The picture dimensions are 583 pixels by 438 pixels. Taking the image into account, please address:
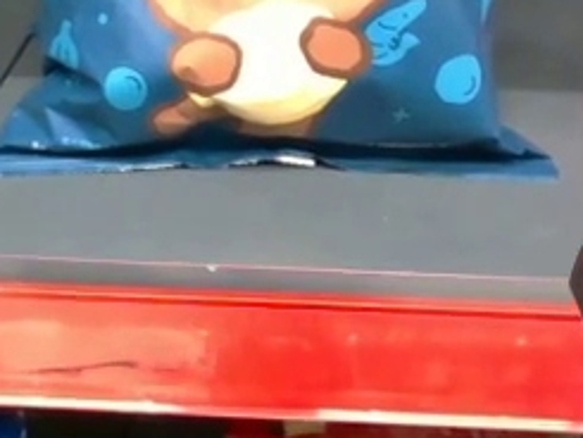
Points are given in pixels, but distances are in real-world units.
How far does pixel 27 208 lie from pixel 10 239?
0.019 m

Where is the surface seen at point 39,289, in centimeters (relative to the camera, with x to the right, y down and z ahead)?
(-8.0, 2.2, 23.7)

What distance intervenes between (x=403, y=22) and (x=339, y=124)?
4.2 cm

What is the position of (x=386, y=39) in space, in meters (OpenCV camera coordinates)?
(0.032, -0.061, 0.277)

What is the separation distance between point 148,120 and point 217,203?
0.039 metres

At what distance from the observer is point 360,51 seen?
276 mm

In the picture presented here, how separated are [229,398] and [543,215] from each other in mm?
130

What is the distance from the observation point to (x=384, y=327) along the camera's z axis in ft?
0.805

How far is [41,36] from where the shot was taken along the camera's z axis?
11.38 inches

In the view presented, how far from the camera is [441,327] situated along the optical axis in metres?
0.246

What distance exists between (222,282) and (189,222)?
3.0cm

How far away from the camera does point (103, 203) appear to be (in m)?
0.277

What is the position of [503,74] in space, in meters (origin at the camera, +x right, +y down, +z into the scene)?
(0.098, -0.067, 0.383)

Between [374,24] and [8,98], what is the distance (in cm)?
16.7

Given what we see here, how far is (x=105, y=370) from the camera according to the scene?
0.794 ft

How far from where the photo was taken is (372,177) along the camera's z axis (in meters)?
0.303

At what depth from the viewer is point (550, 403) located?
10.00 inches

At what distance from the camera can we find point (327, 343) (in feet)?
0.807

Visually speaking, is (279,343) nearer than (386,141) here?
Yes
